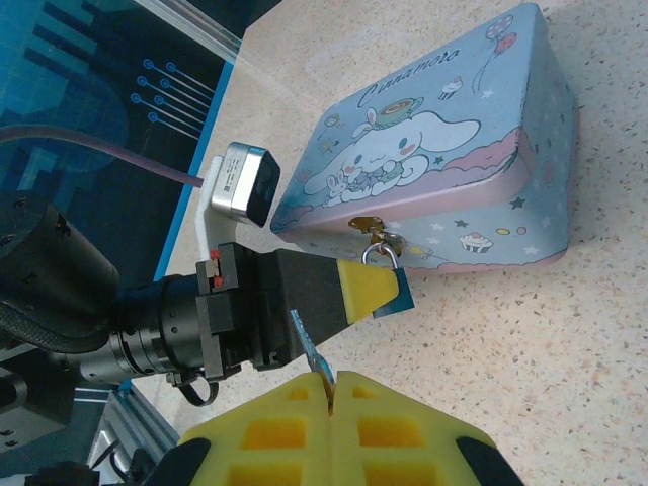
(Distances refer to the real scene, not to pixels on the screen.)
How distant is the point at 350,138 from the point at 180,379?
0.185m

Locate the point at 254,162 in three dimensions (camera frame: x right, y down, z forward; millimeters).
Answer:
(-40, -48, 224)

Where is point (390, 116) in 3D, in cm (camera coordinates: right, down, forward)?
(4.0, -8.1, 24.6)

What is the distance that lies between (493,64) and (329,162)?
11.5cm

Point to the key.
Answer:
(306, 339)

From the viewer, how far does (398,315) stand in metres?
0.305

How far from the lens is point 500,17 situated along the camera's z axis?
0.216 metres

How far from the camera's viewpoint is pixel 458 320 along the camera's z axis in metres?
0.267

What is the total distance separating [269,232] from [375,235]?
10.70 inches

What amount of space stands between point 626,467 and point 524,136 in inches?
6.31

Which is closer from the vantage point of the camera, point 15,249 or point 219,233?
point 15,249

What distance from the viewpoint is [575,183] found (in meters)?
0.238

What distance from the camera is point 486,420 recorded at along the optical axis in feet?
0.768

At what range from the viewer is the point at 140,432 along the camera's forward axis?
22.89 inches

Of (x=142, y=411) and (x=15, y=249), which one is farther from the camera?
(x=142, y=411)

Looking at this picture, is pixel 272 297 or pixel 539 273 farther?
pixel 539 273

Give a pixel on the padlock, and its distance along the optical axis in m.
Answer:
(402, 294), 0.225 m

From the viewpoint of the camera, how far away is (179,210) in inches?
31.18

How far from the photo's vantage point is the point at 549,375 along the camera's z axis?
0.217 m

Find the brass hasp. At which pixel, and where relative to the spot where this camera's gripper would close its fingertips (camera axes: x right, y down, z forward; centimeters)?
[363,224], offset (2.1, -4.8, 13.4)
